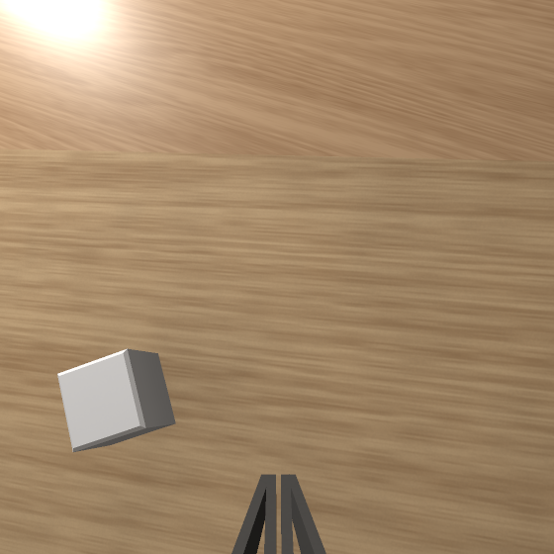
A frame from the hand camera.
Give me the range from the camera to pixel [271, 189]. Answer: approx. 23.2 centimeters
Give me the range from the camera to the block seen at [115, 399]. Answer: approx. 19.8 centimeters
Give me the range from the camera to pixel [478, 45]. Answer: approx. 22.5 centimeters
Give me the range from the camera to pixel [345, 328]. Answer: approx. 21.4 centimeters
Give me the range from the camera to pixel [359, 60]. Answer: approx. 23.5 centimeters
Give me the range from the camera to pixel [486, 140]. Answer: approx. 21.6 centimeters
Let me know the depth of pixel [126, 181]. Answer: approx. 24.8 centimeters
